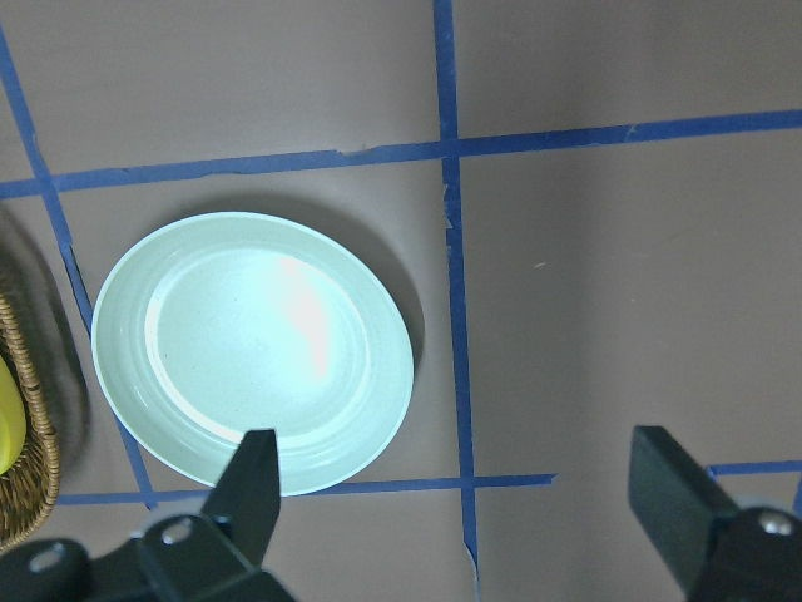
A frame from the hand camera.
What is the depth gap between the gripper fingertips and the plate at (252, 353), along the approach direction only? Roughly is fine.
Something like 8 in.
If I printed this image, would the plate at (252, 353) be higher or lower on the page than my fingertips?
In the image, the plate at (252, 353) appears higher than the fingertips.
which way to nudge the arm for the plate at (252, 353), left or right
Left.
